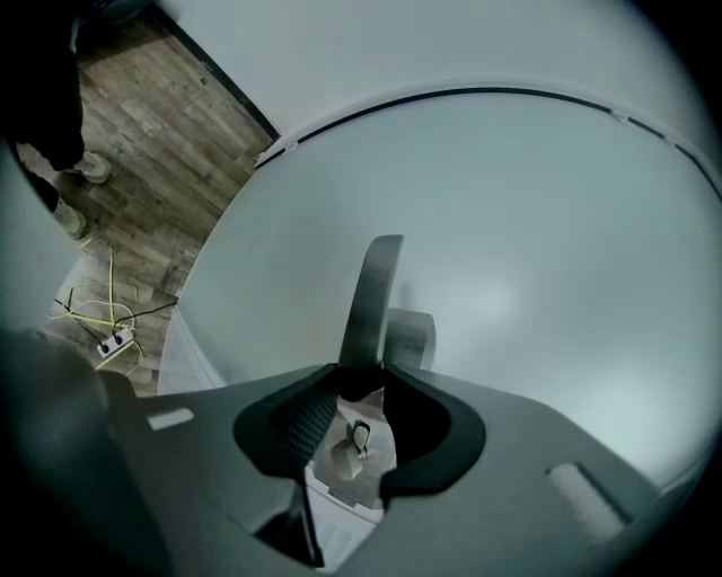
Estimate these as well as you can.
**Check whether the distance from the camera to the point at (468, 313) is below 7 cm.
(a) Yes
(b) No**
b

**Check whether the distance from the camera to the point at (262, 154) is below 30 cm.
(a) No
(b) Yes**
a

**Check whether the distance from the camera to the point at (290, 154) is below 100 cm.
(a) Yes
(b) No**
a

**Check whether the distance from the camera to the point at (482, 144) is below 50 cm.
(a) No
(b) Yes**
b

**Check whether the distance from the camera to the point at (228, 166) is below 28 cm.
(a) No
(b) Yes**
a

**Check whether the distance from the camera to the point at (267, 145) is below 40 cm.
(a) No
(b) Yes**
a

